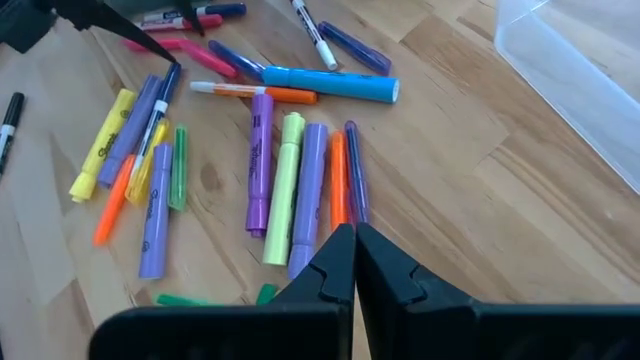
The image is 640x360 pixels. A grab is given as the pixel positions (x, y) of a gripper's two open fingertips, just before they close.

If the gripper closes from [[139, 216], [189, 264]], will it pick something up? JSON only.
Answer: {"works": true}

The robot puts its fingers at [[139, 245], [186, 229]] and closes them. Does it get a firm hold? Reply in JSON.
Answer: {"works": true}

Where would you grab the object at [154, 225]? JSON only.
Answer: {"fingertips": [[139, 237], [186, 228]]}

